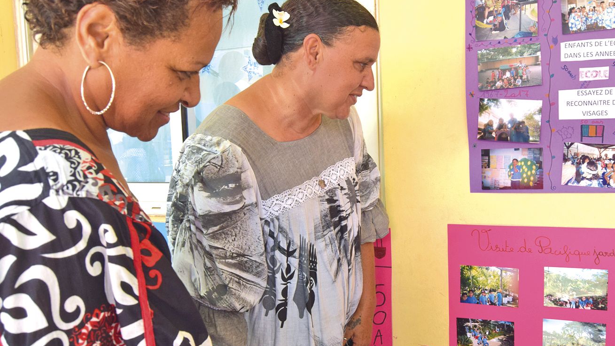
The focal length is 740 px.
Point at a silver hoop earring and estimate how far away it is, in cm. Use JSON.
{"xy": [111, 89], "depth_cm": 90.1}
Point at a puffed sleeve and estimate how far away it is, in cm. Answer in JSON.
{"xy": [218, 235], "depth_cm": 121.8}
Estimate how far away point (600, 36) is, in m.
1.451
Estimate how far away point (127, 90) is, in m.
0.908
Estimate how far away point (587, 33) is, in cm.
145.5
